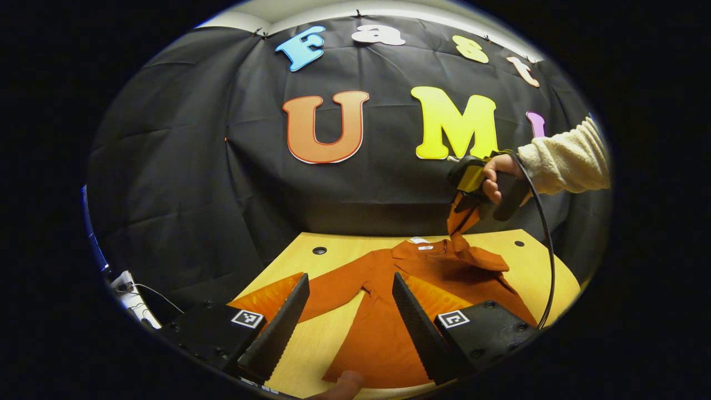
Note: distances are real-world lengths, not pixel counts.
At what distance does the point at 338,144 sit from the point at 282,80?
0.420 m

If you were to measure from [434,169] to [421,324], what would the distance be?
1.816 feet

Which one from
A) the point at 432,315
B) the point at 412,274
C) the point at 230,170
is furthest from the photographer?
the point at 230,170

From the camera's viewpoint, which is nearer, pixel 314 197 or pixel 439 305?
pixel 439 305

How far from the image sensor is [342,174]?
1.953ft

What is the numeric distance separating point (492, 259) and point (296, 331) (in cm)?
56.4

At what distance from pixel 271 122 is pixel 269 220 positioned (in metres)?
0.465

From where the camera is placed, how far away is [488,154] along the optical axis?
0.471m

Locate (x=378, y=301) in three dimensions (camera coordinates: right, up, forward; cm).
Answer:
(5.7, -25.7, 35.6)

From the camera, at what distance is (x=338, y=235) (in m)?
0.744

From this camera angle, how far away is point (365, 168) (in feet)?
1.892

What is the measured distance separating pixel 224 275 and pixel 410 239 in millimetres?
817

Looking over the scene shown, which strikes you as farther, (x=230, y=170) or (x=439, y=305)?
(x=230, y=170)

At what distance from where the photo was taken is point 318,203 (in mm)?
662

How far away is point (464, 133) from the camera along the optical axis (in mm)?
469

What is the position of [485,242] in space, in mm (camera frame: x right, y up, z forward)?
(520, -170, 547)

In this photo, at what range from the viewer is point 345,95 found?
0.508 meters

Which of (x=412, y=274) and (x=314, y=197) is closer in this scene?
(x=412, y=274)

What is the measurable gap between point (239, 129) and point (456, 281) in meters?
0.937

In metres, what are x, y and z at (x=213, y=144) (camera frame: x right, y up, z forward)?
(-0.561, 0.272, 0.505)

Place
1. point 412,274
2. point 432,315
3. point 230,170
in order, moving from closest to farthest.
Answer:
point 432,315 < point 412,274 < point 230,170

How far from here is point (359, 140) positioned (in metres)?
0.548

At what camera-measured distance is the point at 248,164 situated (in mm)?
601
